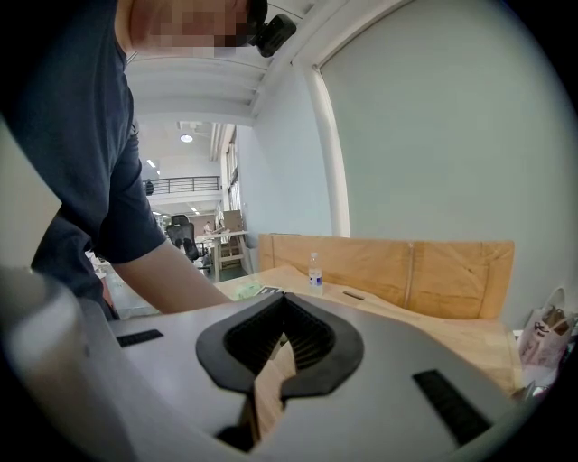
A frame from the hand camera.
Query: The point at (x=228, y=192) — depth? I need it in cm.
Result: ~564 cm
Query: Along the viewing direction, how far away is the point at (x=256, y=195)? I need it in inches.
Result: ~80 in
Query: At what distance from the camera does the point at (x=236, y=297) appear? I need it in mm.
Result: ~691 mm
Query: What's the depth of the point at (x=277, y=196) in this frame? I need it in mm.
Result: ~1432 mm
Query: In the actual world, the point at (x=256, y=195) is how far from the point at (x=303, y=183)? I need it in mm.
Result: ~1182 mm
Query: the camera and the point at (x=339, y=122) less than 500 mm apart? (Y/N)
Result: N
